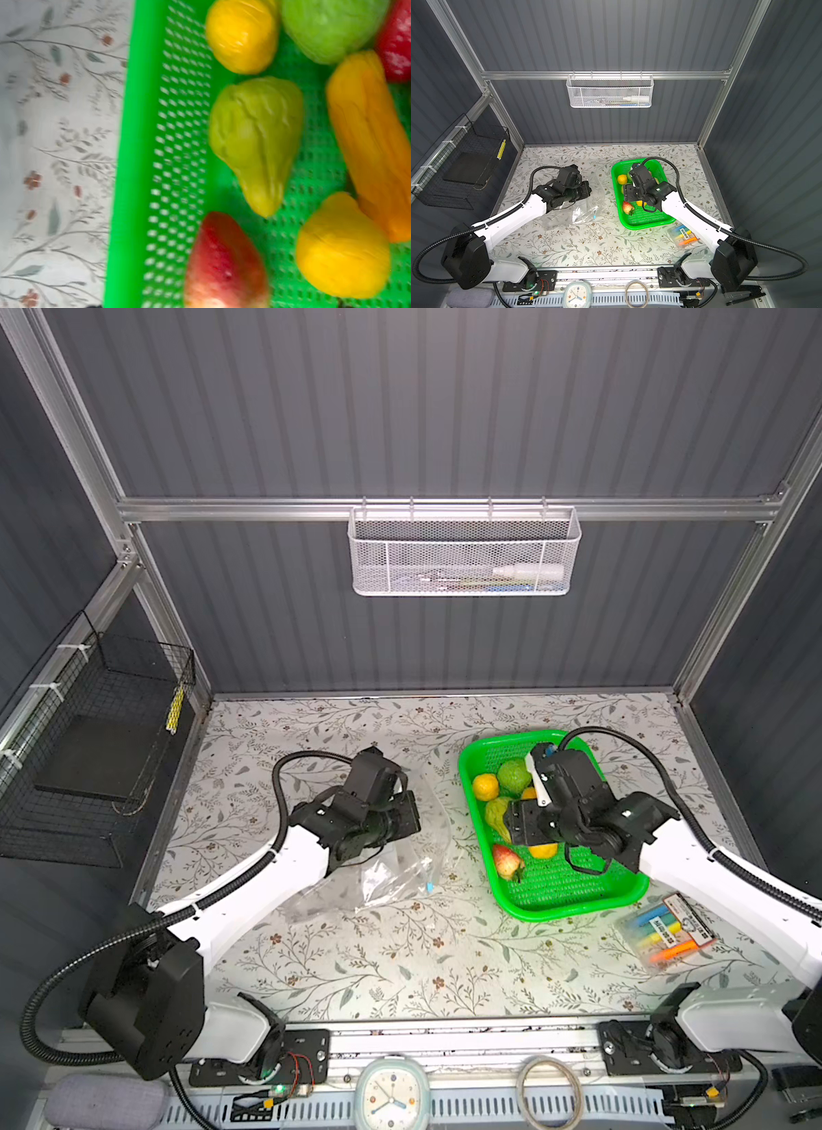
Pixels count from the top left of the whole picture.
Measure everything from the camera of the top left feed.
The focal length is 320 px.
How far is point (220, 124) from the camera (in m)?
0.209
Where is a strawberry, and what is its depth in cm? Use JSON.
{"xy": [224, 273], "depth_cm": 19.2}
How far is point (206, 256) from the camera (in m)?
0.201
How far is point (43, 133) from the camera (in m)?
0.300
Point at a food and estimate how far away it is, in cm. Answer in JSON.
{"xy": [376, 146], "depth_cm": 20.1}
